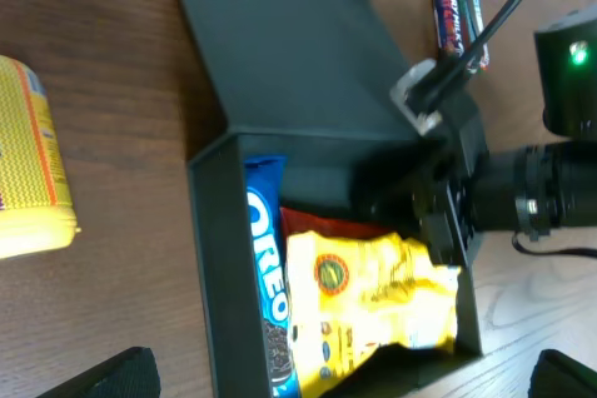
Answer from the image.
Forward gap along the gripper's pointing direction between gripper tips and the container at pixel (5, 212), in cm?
9.0 cm.
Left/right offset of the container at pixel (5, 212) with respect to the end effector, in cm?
14.7 cm left.
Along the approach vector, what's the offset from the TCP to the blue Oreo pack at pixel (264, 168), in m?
0.195 m.
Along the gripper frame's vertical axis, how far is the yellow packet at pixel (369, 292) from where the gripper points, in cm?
10.0 cm down.
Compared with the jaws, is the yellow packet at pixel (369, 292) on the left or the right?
Right.
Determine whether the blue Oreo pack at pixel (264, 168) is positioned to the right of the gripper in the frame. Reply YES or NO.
NO.
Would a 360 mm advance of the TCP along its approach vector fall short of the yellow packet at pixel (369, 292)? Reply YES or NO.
NO.
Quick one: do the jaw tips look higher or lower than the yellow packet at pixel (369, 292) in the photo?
Lower.
